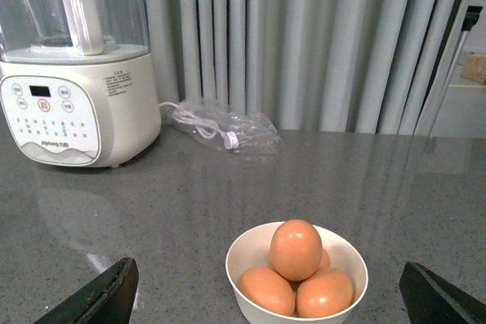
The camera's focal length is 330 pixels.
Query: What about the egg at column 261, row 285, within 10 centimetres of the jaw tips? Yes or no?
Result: no
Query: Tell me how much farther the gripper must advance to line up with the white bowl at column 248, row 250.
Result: Roughly 6.4 inches.
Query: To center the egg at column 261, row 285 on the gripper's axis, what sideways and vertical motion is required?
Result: 0.4 inches right, 4.7 inches down.
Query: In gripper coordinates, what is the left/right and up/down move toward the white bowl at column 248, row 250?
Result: 0.1 inches right, 4.9 inches down.
